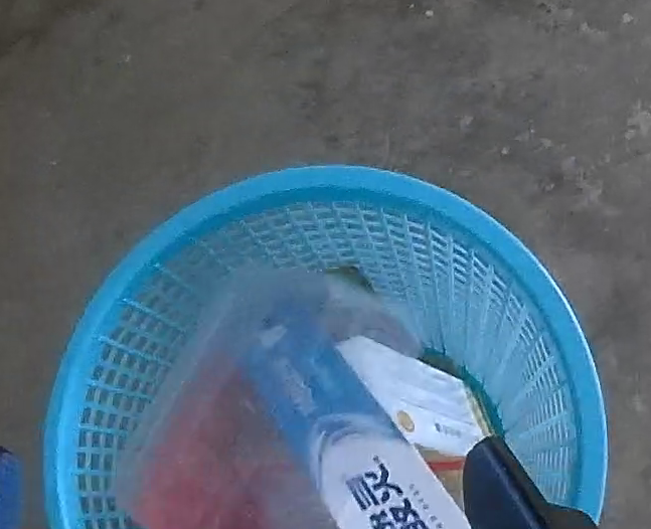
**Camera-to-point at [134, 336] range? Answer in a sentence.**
The point at [134, 336] sits about 0.286 meters away.

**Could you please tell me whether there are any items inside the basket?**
Yes, there are.

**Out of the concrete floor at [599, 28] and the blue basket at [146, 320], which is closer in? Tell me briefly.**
The blue basket, it seems.

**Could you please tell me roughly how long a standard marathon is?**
About 42 kilometres.

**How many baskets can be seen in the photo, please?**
There is one basket.

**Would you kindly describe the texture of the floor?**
The floor looks rough and worn, with small pale specks and patches.

